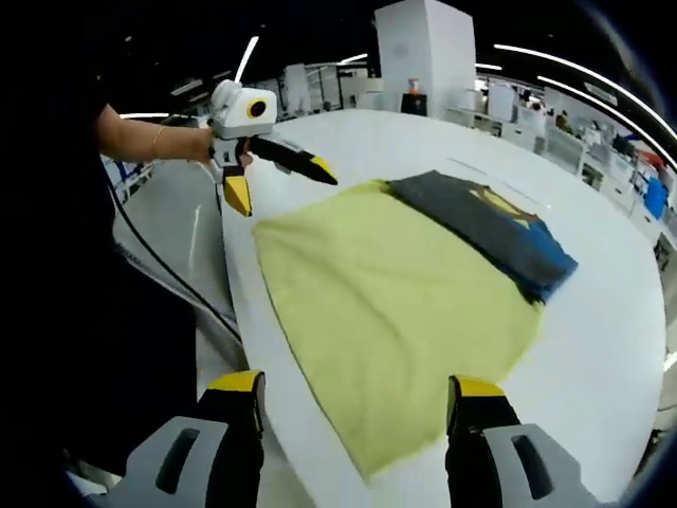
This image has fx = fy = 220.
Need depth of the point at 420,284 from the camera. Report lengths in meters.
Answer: Around 0.227 m.
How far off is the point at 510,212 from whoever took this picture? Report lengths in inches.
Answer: Around 12.1 in.
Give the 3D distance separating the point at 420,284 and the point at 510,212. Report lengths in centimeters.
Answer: Around 24.6 cm.
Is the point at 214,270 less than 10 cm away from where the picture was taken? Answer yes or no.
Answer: No.
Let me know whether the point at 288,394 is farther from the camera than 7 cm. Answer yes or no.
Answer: Yes.
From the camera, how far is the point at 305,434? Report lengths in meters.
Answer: Around 0.137 m.
